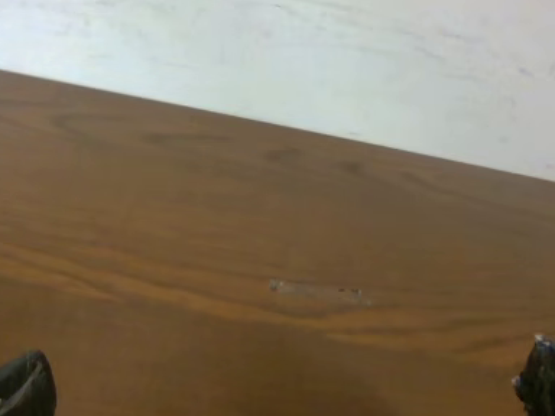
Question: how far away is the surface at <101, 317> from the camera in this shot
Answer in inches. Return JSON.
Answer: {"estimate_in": 12.0}

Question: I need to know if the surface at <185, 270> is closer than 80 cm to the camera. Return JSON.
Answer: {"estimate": true}

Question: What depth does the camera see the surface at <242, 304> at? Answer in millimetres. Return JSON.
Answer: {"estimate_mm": 339}

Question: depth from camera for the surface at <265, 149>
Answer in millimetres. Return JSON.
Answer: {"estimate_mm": 549}

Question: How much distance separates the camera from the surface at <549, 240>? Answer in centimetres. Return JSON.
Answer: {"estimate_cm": 50.4}

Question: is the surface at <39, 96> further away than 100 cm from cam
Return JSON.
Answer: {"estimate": false}

